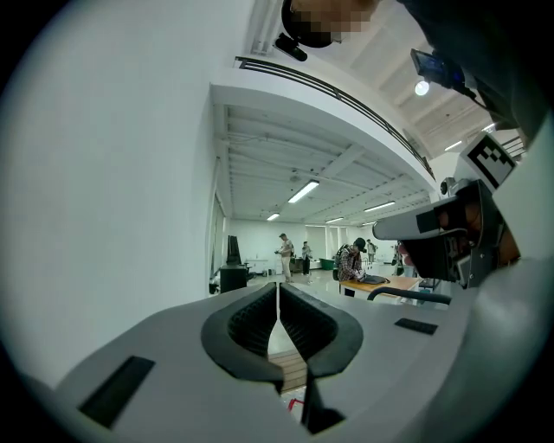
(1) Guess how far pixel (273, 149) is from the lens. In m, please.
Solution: 1.97
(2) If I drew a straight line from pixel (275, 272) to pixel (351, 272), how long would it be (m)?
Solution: 3.63
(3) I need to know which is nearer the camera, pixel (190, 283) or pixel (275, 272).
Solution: pixel (190, 283)
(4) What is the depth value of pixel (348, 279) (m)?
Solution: 2.06
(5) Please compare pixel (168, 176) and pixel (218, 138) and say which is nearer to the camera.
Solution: pixel (168, 176)
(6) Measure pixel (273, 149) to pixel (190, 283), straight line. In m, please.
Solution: 2.11
